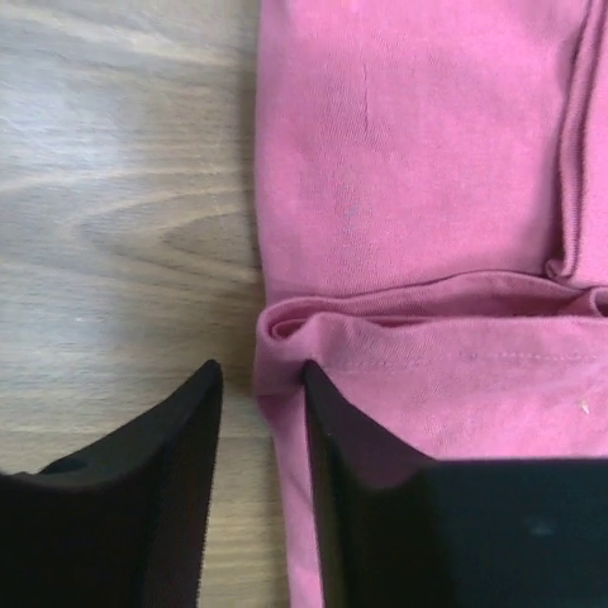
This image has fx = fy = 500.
Is the pink cloth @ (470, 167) located on the left relative to the gripper in this image? no
After a 2 cm push forward along its pointing axis, is the end effector still shy of the pink cloth? yes
